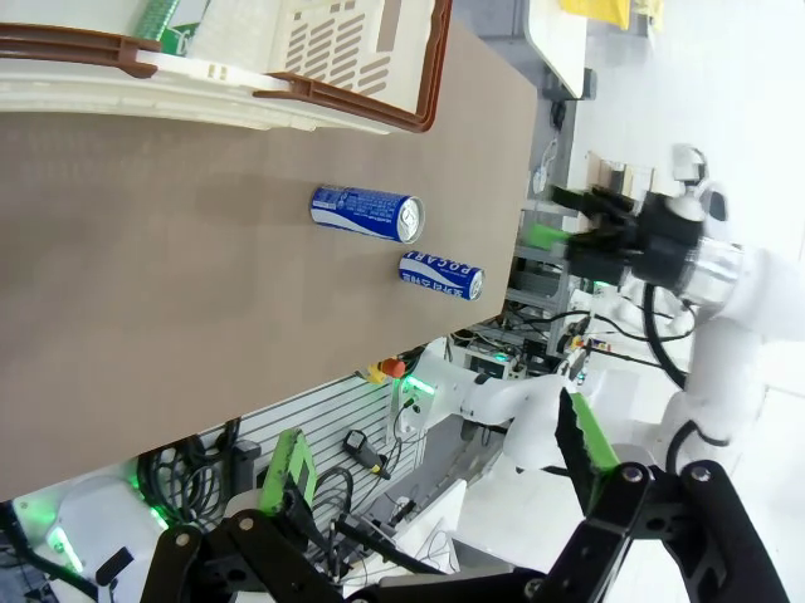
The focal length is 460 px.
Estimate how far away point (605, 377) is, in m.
2.824
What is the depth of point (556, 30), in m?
1.071
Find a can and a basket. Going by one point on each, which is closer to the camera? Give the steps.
Can: at (381, 214), depth ~ 47.8 cm
Basket: at (315, 44), depth ~ 38.2 cm
Compare the depths: 38.2 < 47.8
Closer: basket
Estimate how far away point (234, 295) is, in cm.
47.4
